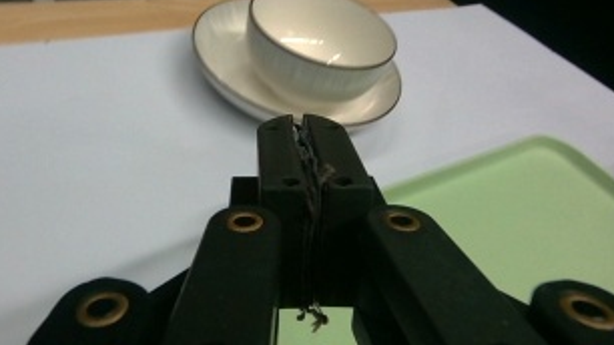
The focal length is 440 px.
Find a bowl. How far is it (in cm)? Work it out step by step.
Pixel: (320, 39)
Opposite edges: (249, 45), (396, 45)
Size in the image = 396 - 249 = 147 px
True size: about 11.2 cm
Depth = focal length * true size / size in the image = 440 * 11.2 / 147 = 33.5 cm
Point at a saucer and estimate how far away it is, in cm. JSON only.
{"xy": [219, 43], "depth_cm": 38.4}
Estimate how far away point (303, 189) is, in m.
0.082
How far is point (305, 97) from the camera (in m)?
0.317
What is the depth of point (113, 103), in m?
0.319
